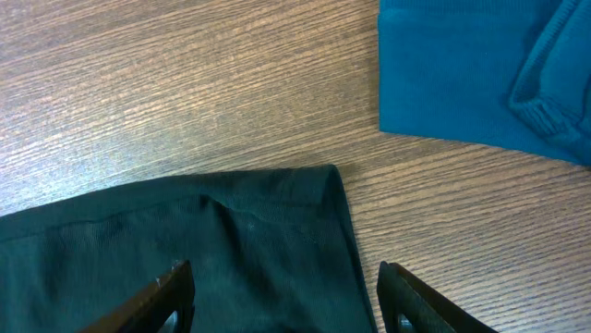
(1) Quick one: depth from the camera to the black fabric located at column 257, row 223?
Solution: Its depth is about 15.3 centimeters.
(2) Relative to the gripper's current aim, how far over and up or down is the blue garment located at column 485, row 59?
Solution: 9.1 centimeters to the right and 5.8 centimeters up to line up with the blue garment.
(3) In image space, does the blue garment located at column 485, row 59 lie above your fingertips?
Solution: Yes.
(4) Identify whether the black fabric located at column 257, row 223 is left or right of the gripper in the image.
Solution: The black fabric located at column 257, row 223? left.
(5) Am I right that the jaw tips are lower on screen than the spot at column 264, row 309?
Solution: No.
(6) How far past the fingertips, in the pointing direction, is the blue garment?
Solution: 7.8 centimeters more.
